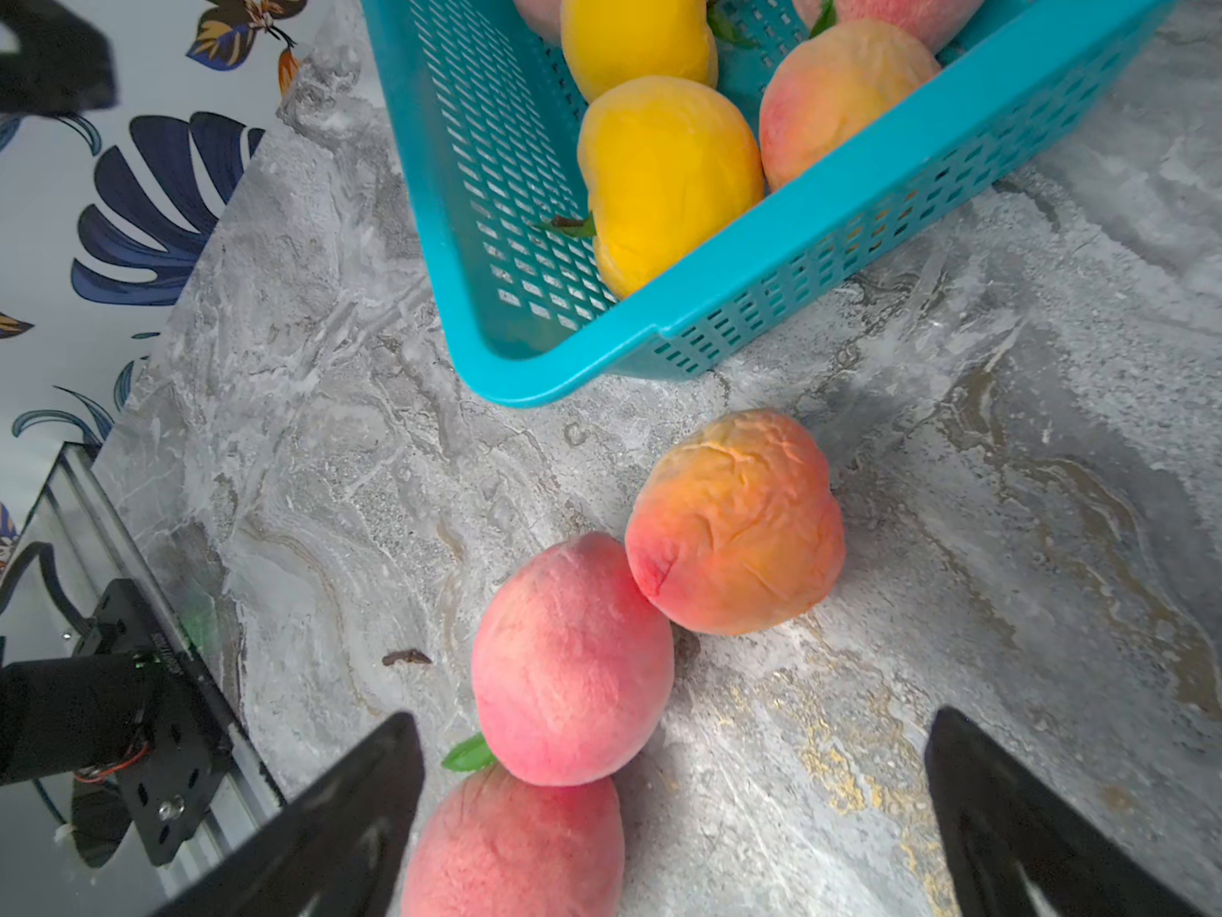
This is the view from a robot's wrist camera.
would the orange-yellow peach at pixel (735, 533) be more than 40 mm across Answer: yes
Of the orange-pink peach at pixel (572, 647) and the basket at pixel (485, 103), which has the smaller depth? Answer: The orange-pink peach is closer to the camera.
